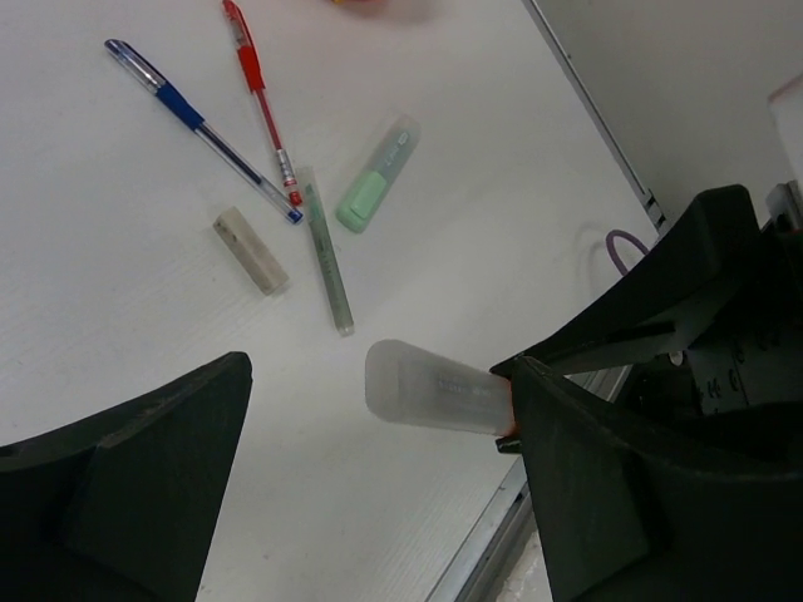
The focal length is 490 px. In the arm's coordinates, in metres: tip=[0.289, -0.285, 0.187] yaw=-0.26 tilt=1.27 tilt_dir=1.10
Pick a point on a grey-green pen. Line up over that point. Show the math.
Grey-green pen: pixel (335, 291)
Where the gripper would land: (378, 364)
Offset right in the picture ≈ 0.062 m, after correcting for the viewing angle (in raw pixels, the point is left of the landing spot)
Offset up in the picture ≈ 0.085 m
Picture right, in the arm's axes = (cos(yaw), sin(yaw)) = (cos(-0.26), sin(-0.26)) = (0.966, -0.257)
Picture up, in the arm's axes = (-sin(yaw), cos(yaw)) = (0.257, 0.966)
Move = offset right × picture right + offset up × picture up = 0.062 × (0.966, -0.257) + 0.085 × (0.257, 0.966) = (0.082, 0.066) m
Goal = tip + move = (0.289, -0.285) + (0.082, 0.066) = (0.371, -0.219) m
Distance to move = √(0.082² + 0.066²) = 0.105 m
Lined up to begin with (within 0.02 m)? 0.105 ≥ 0.02, so no
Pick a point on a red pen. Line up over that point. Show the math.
Red pen: pixel (246, 53)
Where the gripper would land: (378, 364)
Offset right in the picture ≈ -0.019 m
Offset up in the picture ≈ 0.237 m
Picture right, in the arm's axes = (cos(yaw), sin(yaw)) = (cos(-0.26), sin(-0.26)) = (0.966, -0.257)
Picture up, in the arm's axes = (-sin(yaw), cos(yaw)) = (0.257, 0.966)
Move = offset right × picture right + offset up × picture up = -0.019 × (0.966, -0.257) + 0.237 × (0.257, 0.966) = (0.043, 0.234) m
Goal = tip + move = (0.289, -0.285) + (0.043, 0.234) = (0.332, -0.051) m
Distance to move = √(0.043² + 0.234²) = 0.238 m
Lined up to begin with (within 0.02 m)? 0.238 ≥ 0.02, so no
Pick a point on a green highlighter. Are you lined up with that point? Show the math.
Green highlighter: pixel (366, 193)
Where the gripper would land: (378, 364)
Offset right in the picture ≈ 0.077 m, after correcting for the viewing angle (in raw pixels, the point is left of the landing spot)
Offset up in the picture ≈ 0.159 m
Picture right, in the arm's axes = (cos(yaw), sin(yaw)) = (cos(-0.26), sin(-0.26)) = (0.966, -0.257)
Picture up, in the arm's axes = (-sin(yaw), cos(yaw)) = (0.257, 0.966)
Move = offset right × picture right + offset up × picture up = 0.077 × (0.966, -0.257) + 0.159 × (0.257, 0.966) = (0.115, 0.134) m
Goal = tip + move = (0.289, -0.285) + (0.115, 0.134) = (0.404, -0.151) m
Distance to move = √(0.115² + 0.134²) = 0.177 m
Lined up (within 0.02 m)? 0.177 ≥ 0.02, so no
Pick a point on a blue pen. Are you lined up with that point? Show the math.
Blue pen: pixel (146, 74)
Where the gripper would land: (378, 364)
Offset right in the picture ≈ -0.073 m
Offset up in the picture ≈ 0.192 m
Picture right, in the arm's axes = (cos(yaw), sin(yaw)) = (cos(-0.26), sin(-0.26)) = (0.966, -0.257)
Picture up, in the arm's axes = (-sin(yaw), cos(yaw)) = (0.257, 0.966)
Move = offset right × picture right + offset up × picture up = -0.073 × (0.966, -0.257) + 0.192 × (0.257, 0.966) = (-0.021, 0.204) m
Goal = tip + move = (0.289, -0.285) + (-0.021, 0.204) = (0.268, -0.081) m
Distance to move = √((-0.021)² + 0.204²) = 0.205 m
Lined up (within 0.02 m)? 0.205 ≥ 0.02, so no
